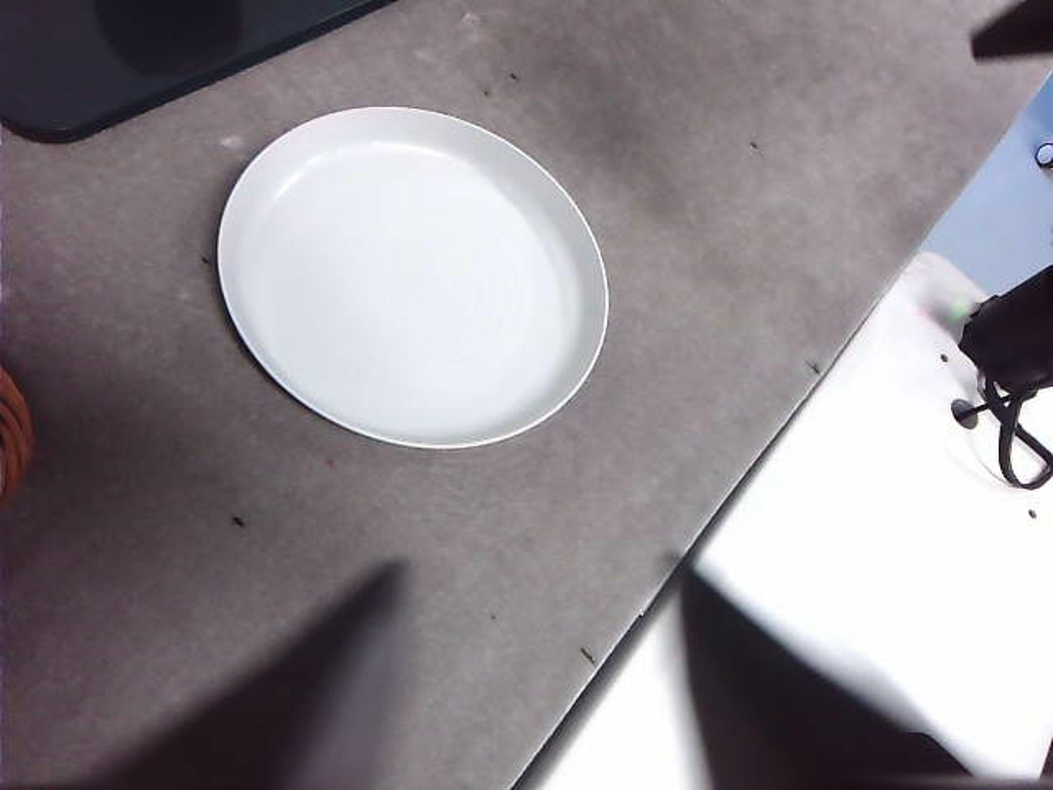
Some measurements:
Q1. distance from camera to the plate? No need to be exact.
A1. Estimated at 37 cm.

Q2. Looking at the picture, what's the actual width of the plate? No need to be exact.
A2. 19 cm wide.

